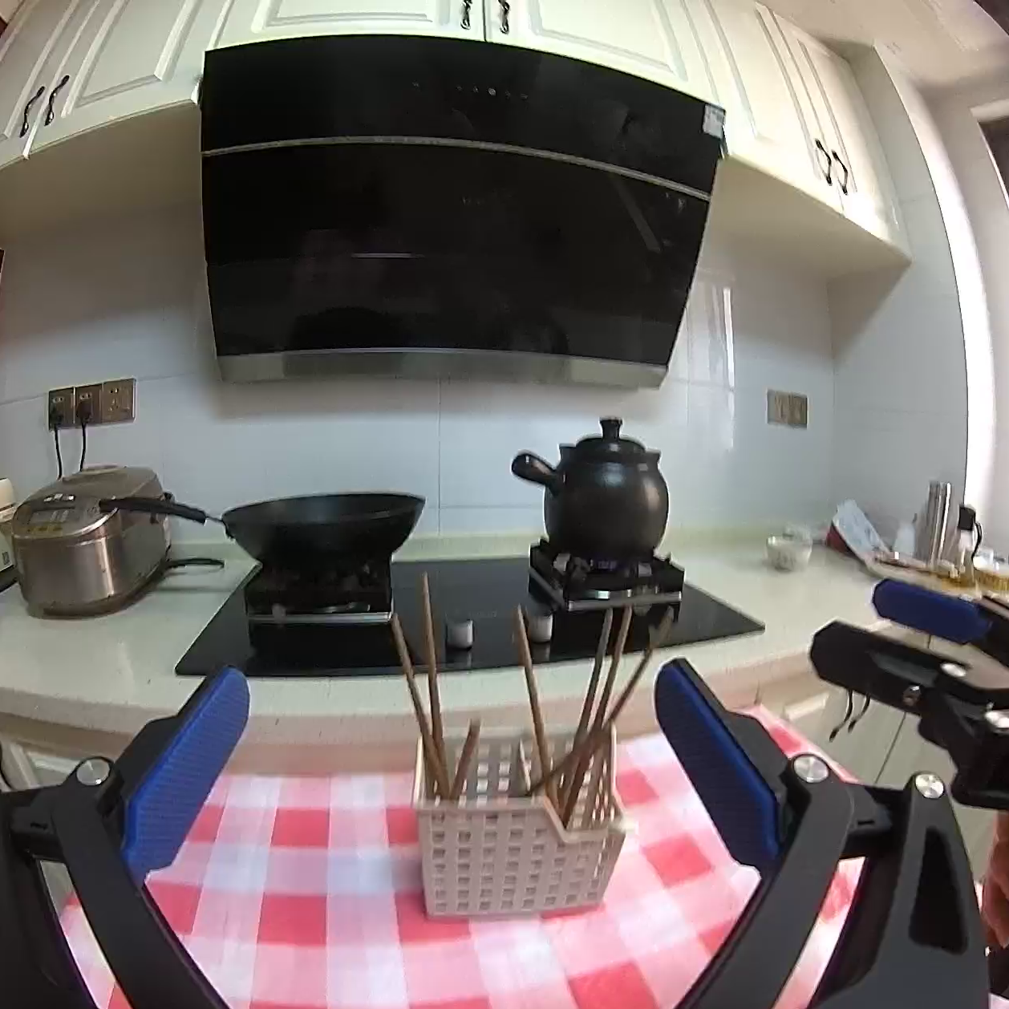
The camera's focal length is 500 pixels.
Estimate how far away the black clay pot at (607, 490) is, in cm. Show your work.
Real size ≈ 20.0 cm
Edge pixels: (578, 443), (626, 561)
Size in the image = sqrt((626 - 578)^2 + (561 - 443)^2) = 127 px
Distance from the camera = focal length * real size / size in the image = 500 * 20.0 / 127 = 78.7 cm
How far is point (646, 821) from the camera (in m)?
0.402
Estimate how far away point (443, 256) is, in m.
0.750
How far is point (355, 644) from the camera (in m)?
0.607
